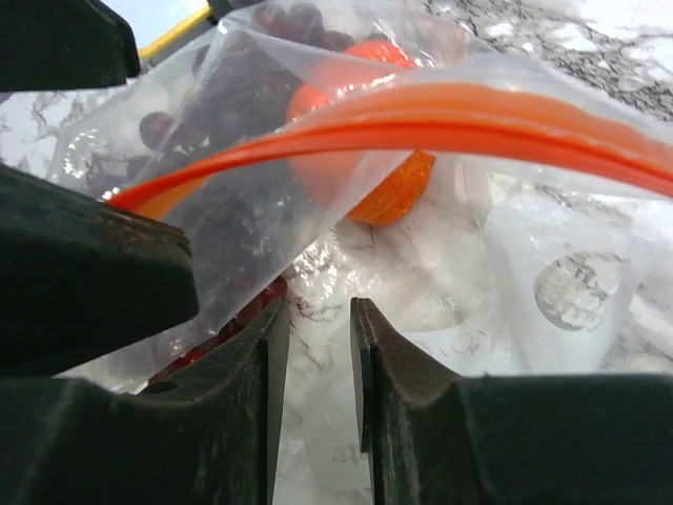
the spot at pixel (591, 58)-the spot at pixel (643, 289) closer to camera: The spot at pixel (643, 289)
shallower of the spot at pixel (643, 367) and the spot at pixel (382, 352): The spot at pixel (382, 352)
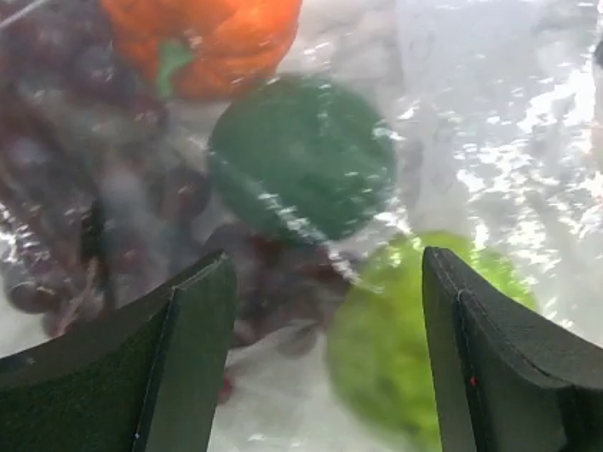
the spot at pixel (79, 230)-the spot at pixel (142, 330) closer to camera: The spot at pixel (142, 330)
